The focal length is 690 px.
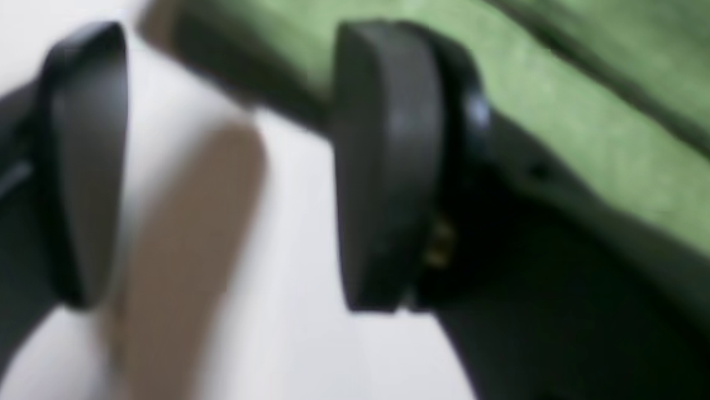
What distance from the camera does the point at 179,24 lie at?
0.126m

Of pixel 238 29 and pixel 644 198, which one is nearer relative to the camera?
pixel 238 29

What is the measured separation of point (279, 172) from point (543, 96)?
0.205 feet

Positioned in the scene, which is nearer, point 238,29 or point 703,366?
point 703,366

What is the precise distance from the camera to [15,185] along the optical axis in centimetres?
7.6

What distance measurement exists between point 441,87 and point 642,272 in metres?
0.032

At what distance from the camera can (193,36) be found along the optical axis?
128 mm

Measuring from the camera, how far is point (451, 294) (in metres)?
0.097

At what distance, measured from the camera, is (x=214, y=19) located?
0.413 ft

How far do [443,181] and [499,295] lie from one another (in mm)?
15

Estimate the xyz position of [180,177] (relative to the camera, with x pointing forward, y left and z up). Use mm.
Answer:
(132, 34, 4)

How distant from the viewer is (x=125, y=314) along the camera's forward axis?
5.21 inches

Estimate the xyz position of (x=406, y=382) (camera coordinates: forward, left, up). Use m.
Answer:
(0.157, -0.010, -0.038)

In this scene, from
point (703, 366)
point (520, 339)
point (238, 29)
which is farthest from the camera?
point (238, 29)

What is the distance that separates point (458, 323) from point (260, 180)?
0.181 feet

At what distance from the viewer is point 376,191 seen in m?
0.089

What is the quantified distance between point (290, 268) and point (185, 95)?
0.041m

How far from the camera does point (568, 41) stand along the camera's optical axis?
15.8cm

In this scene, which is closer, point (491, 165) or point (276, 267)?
point (491, 165)

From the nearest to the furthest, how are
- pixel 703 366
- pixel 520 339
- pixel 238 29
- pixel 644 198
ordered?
pixel 703 366 → pixel 520 339 → pixel 238 29 → pixel 644 198

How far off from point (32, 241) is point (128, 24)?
0.180 feet

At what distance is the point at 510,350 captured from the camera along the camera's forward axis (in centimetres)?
8.7

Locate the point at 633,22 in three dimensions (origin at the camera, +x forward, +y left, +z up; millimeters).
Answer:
(160, -61, 40)
